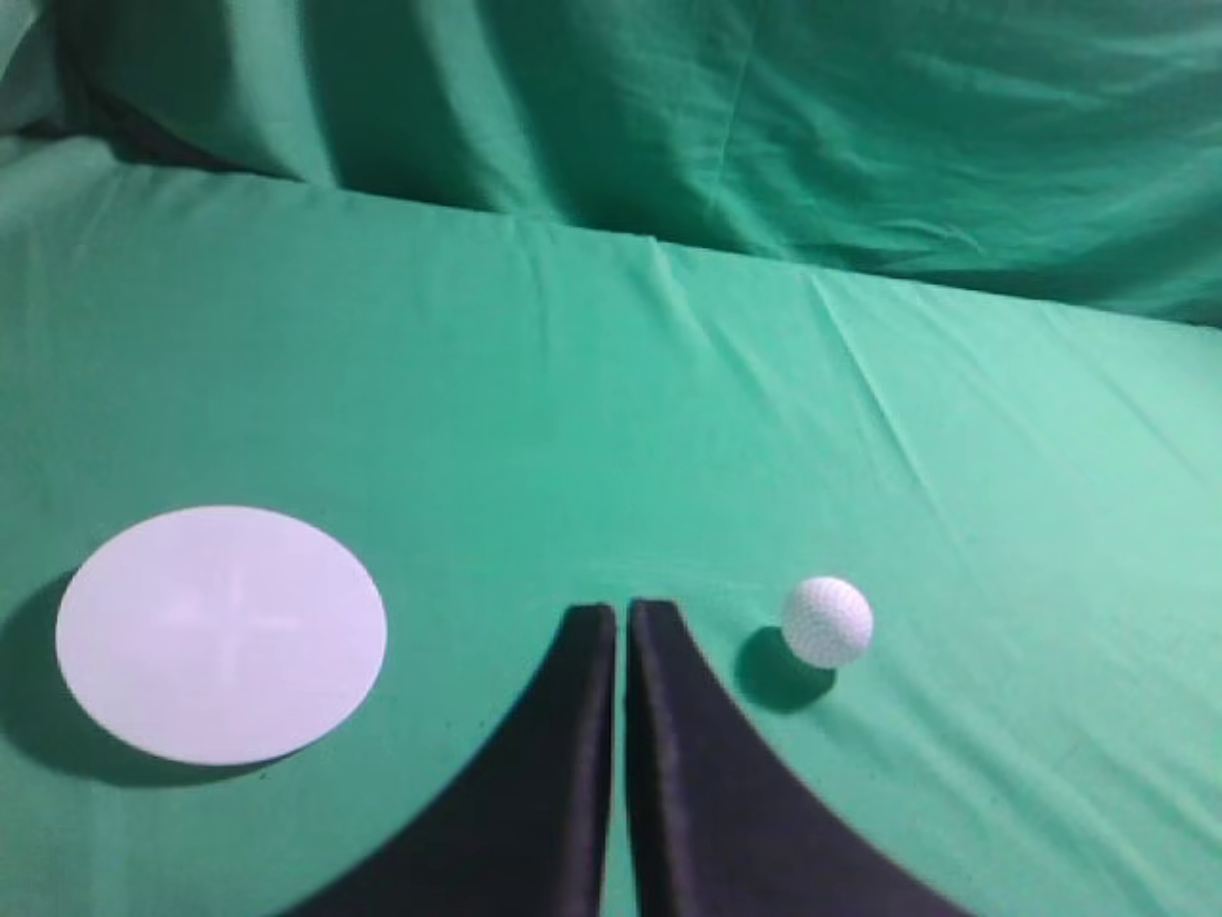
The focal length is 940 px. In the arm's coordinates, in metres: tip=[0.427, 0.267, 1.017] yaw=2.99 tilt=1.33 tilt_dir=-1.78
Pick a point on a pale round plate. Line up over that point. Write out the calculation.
Pale round plate: at (222, 629)
Going straight down, the gripper lands: below the picture
Offset right in the picture ≈ -0.107 m
Offset up in the picture ≈ 0.173 m
Picture right, in the arm's axes = (cos(yaw), sin(yaw)) = (cos(2.99), sin(2.99)) = (-0.989, 0.151)
Picture up, in the arm's axes = (-sin(yaw), cos(yaw)) = (-0.151, -0.989)
Move = offset right * picture right + offset up * picture up = -0.107 * (-0.989, 0.151) + 0.173 * (-0.151, -0.989) = (0.080, -0.187) m
Target = tip + move = (0.427, 0.267) + (0.080, -0.187) = (0.507, 0.080) m
Length of the move = sqrt(0.080^2 + (-0.187)^2) = 0.203 m
Lined up before moving (within 0.02 m)? 0.203 >= 0.02, so no
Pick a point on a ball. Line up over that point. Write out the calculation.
Ball: at (829, 619)
Going straight down, the gripper lands: below the picture
Offset right in the picture ≈ 0.141 m
Offset up in the picture ≈ 0.209 m
Picture right, in the arm's axes = (cos(yaw), sin(yaw)) = (cos(2.99), sin(2.99)) = (-0.989, 0.151)
Picture up, in the arm's axes = (-sin(yaw), cos(yaw)) = (-0.151, -0.989)
Move = offset right * picture right + offset up * picture up = 0.141 * (-0.989, 0.151) + 0.209 * (-0.151, -0.989) = (-0.171, -0.185) m
Target = tip + move = (0.427, 0.267) + (-0.171, -0.185) = (0.256, 0.082) m
Length of the move = sqrt((-0.171)^2 + (-0.185)^2) = 0.252 m
Lined up before moving (within 0.02 m)? 0.252 >= 0.02, so no
